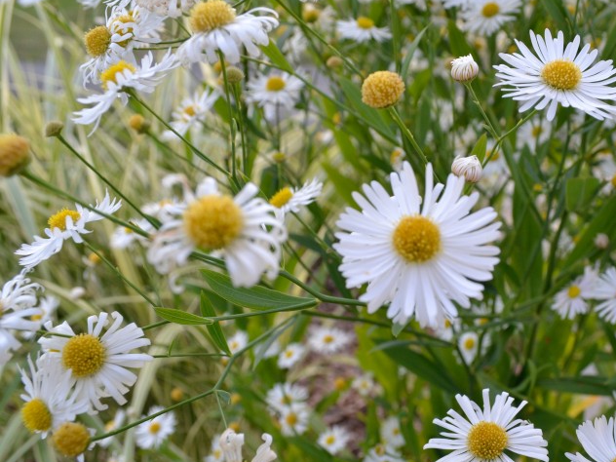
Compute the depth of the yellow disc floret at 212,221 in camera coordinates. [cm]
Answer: Close to 11.7 cm.
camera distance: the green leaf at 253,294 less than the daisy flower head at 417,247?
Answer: no
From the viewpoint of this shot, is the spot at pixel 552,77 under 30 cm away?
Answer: yes
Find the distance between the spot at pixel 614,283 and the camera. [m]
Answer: I'd estimate 0.216 m.
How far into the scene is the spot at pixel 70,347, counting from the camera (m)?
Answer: That's 0.148 m.
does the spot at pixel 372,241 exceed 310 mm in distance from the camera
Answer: no
